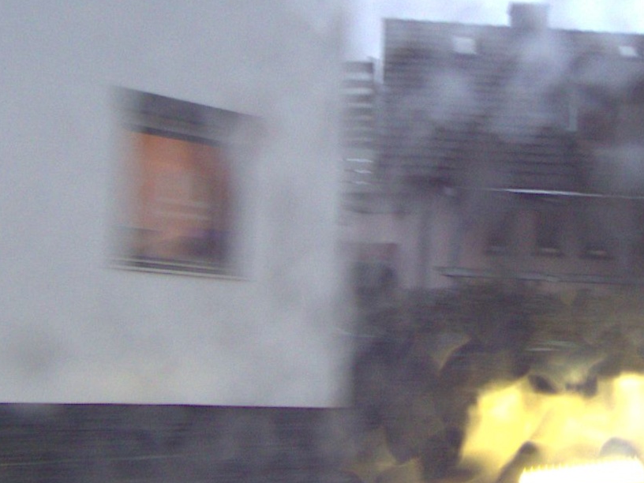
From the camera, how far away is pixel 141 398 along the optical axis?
19.3 feet

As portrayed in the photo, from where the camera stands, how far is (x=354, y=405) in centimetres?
677

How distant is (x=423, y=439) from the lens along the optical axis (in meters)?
7.07

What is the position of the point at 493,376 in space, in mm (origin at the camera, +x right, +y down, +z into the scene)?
(2509, 1889, 11059)

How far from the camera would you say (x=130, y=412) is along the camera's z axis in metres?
5.84

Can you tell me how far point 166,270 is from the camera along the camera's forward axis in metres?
6.11

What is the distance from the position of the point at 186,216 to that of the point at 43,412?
2066mm

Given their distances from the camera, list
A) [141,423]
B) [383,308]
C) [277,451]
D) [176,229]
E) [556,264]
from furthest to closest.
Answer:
[556,264]
[383,308]
[176,229]
[277,451]
[141,423]

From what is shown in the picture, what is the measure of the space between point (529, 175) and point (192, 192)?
427 inches

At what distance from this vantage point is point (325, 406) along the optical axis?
259 inches

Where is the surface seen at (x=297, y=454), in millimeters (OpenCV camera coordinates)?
(-199, 1716, 6442)

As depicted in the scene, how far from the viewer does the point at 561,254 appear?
53.6 ft

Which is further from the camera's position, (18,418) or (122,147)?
(122,147)

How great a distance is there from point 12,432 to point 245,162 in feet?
8.58

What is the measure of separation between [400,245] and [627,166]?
5.00 metres

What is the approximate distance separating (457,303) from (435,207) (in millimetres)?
4978

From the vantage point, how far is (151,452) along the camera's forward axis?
5.86m

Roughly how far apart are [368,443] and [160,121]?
10.3 ft

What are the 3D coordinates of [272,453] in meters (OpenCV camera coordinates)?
(-0.40, 1.68, 6.33)

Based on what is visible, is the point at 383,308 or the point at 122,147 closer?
the point at 122,147

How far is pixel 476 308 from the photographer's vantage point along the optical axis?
1168cm

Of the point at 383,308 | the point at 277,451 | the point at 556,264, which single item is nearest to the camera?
the point at 277,451

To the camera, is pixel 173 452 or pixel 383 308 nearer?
pixel 173 452
